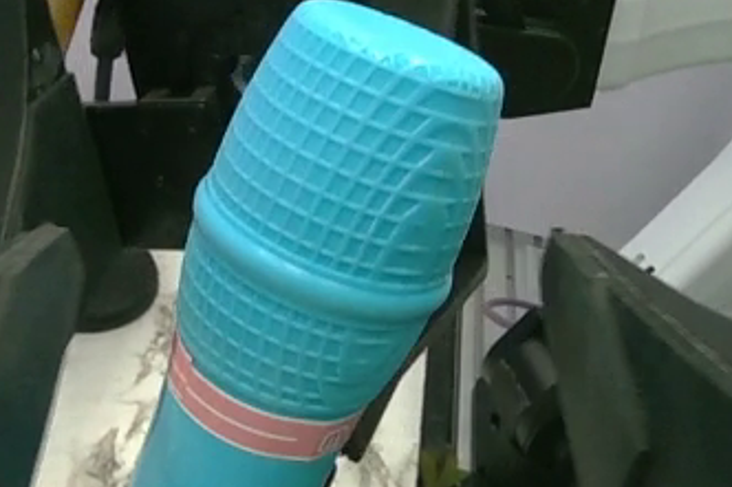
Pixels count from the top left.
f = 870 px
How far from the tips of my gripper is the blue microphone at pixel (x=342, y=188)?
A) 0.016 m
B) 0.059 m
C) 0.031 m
C)

